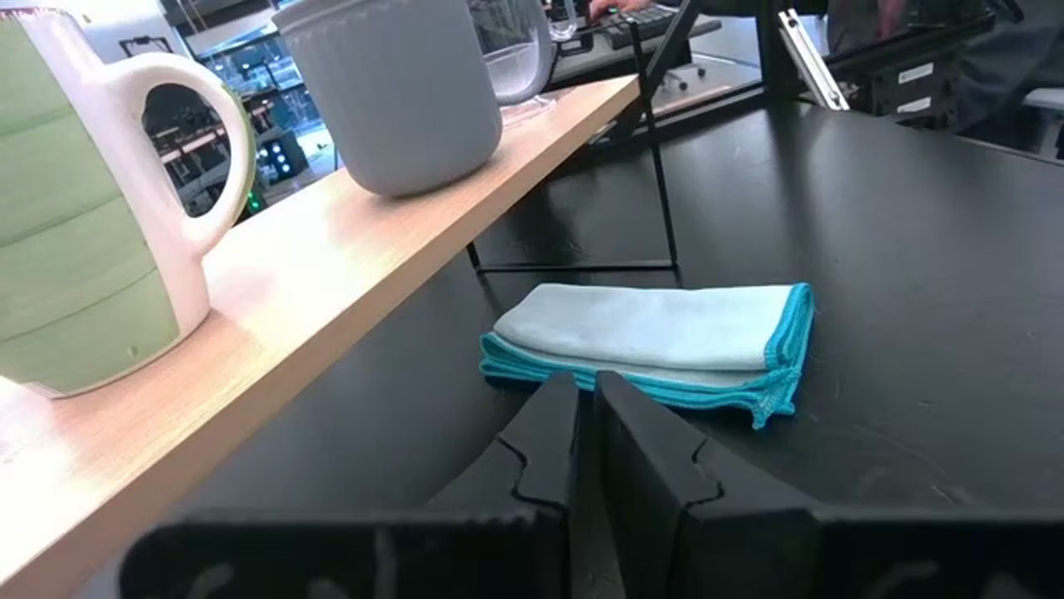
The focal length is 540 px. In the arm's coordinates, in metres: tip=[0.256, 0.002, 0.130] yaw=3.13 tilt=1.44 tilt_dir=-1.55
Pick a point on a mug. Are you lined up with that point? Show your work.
Mug: at (105, 247)
Going straight down, the gripper lands: below the image
Error right in the image ≈ -0.133 m
Error up in the image ≈ 0.063 m
Image right, in the arm's axes = (cos(yaw), sin(yaw)) = (cos(3.13), sin(3.13)) = (-1.000, 0.012)
Image up, in the arm's axes = (-sin(yaw), cos(yaw)) = (-0.012, -1.000)
Move = error right × image right + error up × image up = -0.133 × (-1.000, 0.012) + 0.063 × (-0.012, -1.000) = (0.132, -0.065) m
Goal = tip + move = (0.256, 0.002) + (0.132, -0.065) = (0.388, -0.063) m
Distance to move = √(0.132² + (-0.065)²) = 0.147 m
Lined up (within 0.02 m)? 0.147 ≥ 0.02, so no
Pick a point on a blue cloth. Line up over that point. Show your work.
Blue cloth: at (707, 346)
Going straight down, the gripper lands: below the image
Error right in the image ≈ 0.054 m
Error up in the image ≈ 0.166 m
Image right, in the arm's axes = (cos(yaw), sin(yaw)) = (cos(3.13), sin(3.13)) = (-1.000, 0.012)
Image up, in the arm's axes = (-sin(yaw), cos(yaw)) = (-0.012, -1.000)
Move = error right × image right + error up × image up = 0.054 × (-1.000, 0.012) + 0.166 × (-0.012, -1.000) = (-0.056, -0.165) m
Goal = tip + move = (0.256, 0.002) + (-0.056, -0.165) = (0.200, -0.163) m
Distance to move = √((-0.056)² + (-0.165)²) = 0.174 m
Lined up before the move (within 0.02 m)? 0.174 ≥ 0.02, so no
